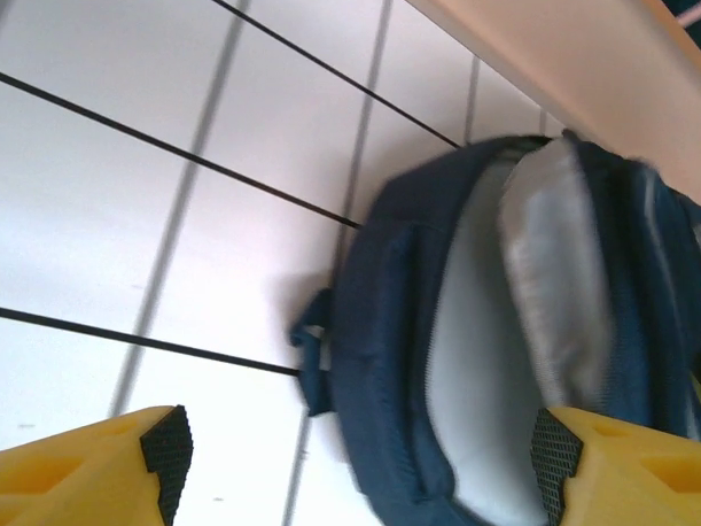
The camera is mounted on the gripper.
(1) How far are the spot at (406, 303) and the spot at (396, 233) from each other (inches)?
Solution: 1.5 inches.
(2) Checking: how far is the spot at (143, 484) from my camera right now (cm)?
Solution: 7.6 centimetres.
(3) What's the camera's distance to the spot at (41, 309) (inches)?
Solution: 7.8 inches.
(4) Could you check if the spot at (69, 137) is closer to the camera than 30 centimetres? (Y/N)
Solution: Y.
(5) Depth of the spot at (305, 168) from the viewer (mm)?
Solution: 285 millimetres.
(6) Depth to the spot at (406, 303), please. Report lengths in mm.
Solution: 235 millimetres.
